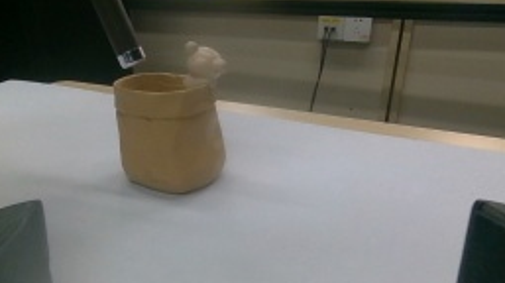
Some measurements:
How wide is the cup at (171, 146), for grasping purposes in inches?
2.9 in.
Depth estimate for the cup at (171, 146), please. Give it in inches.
12.2 in.
